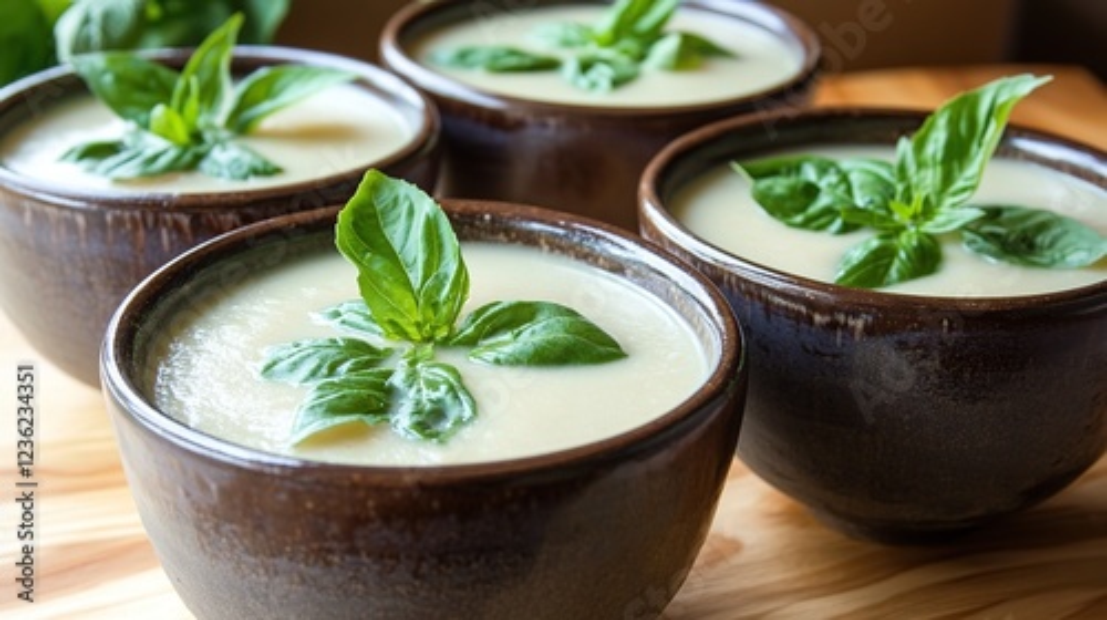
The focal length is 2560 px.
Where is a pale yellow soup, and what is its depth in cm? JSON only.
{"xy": [497, 390], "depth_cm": 51.0}
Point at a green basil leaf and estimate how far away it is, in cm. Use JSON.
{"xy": [534, 335], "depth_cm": 52.0}
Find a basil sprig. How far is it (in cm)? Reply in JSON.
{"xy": [417, 326], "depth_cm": 52.7}
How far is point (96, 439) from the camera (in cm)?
63.0
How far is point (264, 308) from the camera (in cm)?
54.7
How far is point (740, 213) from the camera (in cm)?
60.7
